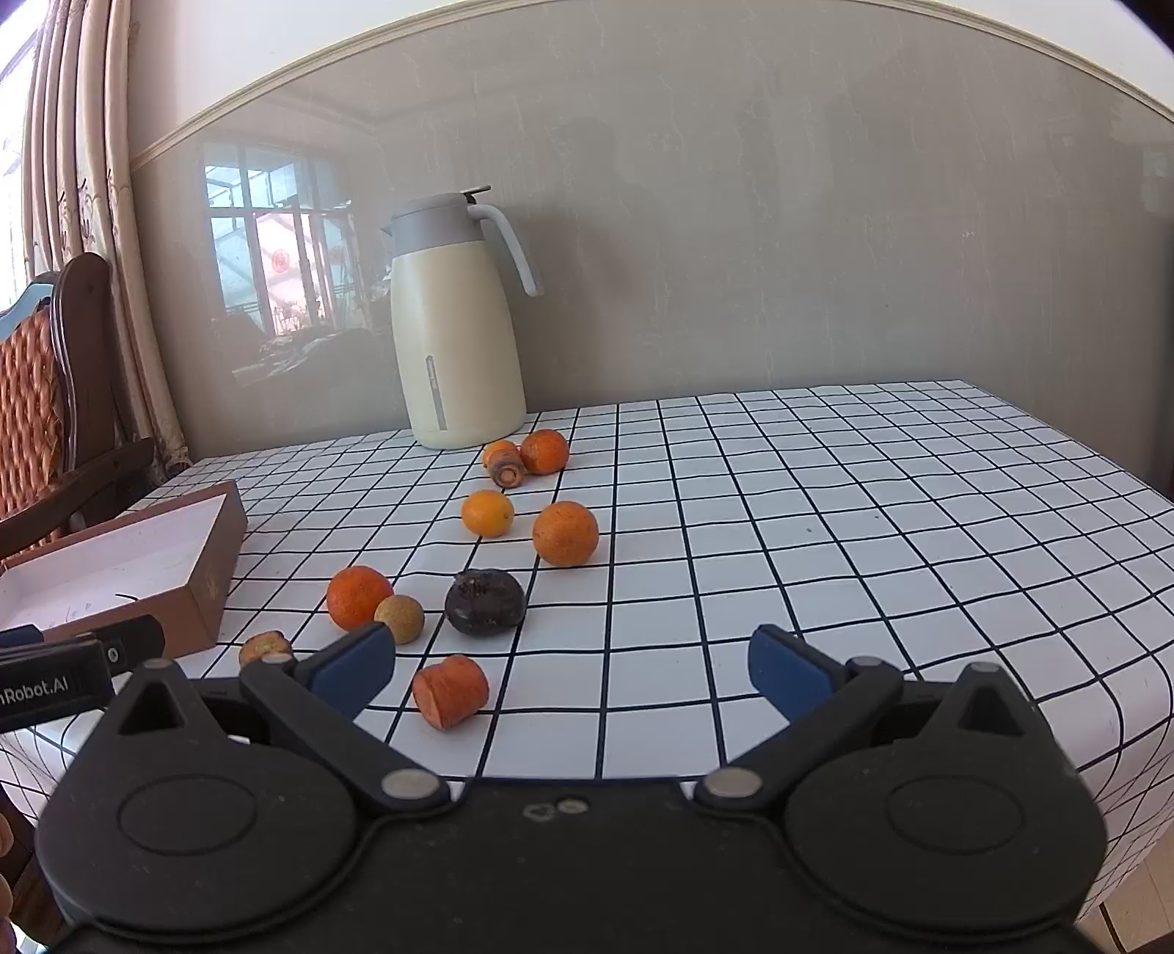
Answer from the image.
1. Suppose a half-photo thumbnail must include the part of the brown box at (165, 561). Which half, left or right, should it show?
left
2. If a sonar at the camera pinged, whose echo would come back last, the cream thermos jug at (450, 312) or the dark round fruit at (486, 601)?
the cream thermos jug
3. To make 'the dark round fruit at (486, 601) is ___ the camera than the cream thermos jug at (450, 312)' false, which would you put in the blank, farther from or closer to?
farther from
